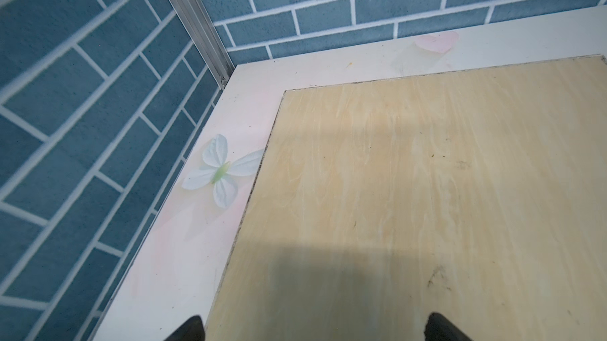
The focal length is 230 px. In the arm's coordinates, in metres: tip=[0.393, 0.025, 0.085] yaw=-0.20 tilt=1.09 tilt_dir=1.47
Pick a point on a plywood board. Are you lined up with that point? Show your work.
Plywood board: at (418, 182)
Going straight down, the gripper lands at: (334, 330)
Offset right in the picture ≈ 0.075 m
Offset up in the picture ≈ 0.094 m
Picture right, in the arm's axes = (cos(yaw), sin(yaw)) = (cos(-0.20), sin(-0.20)) = (0.980, -0.199)
Picture up, in the arm's axes = (-sin(yaw), cos(yaw)) = (0.199, 0.980)
Move = offset right * picture right + offset up * picture up = 0.075 * (0.980, -0.199) + 0.094 * (0.199, 0.980) = (0.092, 0.077) m
Goal = tip + move = (0.393, 0.025) + (0.092, 0.077) = (0.485, 0.102) m
Length of the move = sqrt(0.092^2 + 0.077^2) = 0.120 m
Lined up (within 0.02 m)? 0.120 >= 0.02, so no
